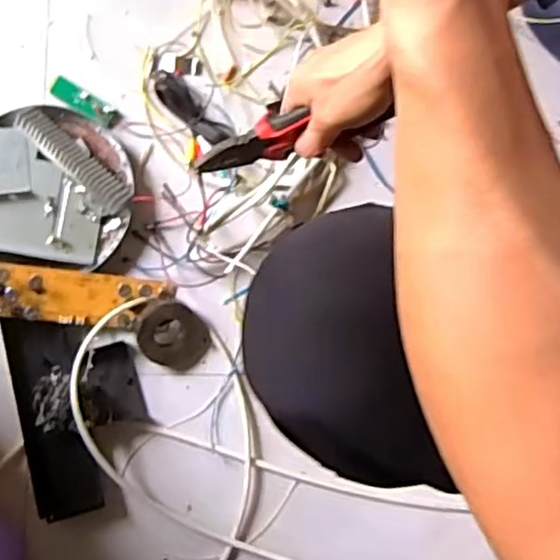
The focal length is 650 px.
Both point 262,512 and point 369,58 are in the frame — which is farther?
point 262,512

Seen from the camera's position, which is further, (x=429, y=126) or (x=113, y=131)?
(x=113, y=131)

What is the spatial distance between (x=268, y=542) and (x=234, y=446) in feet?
0.32

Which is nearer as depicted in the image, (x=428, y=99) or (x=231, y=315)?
(x=428, y=99)

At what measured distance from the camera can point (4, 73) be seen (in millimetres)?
684

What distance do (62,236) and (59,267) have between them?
1.34 inches

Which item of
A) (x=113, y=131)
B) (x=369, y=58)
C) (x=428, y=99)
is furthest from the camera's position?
(x=113, y=131)

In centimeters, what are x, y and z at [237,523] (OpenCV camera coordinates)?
(-4.9, 24.4, 72.0)

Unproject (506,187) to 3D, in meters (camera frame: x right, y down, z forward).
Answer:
(0.076, -0.033, 0.233)

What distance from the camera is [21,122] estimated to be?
0.66 meters

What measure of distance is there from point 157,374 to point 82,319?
0.10 metres

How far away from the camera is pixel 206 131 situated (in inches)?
27.68

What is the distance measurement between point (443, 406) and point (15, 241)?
0.55 meters

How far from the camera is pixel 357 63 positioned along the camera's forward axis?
448 millimetres

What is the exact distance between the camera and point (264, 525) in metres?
0.73

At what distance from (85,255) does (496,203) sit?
54.5cm

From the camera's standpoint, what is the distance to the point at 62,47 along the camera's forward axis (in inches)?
27.42

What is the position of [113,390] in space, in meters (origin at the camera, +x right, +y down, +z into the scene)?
(-0.179, 0.114, 0.699)

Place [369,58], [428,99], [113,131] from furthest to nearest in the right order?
[113,131], [369,58], [428,99]

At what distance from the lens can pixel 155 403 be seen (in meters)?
0.71

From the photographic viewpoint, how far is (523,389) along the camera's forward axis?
0.759ft

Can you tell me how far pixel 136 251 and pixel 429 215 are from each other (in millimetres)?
511

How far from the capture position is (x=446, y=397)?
9.74 inches
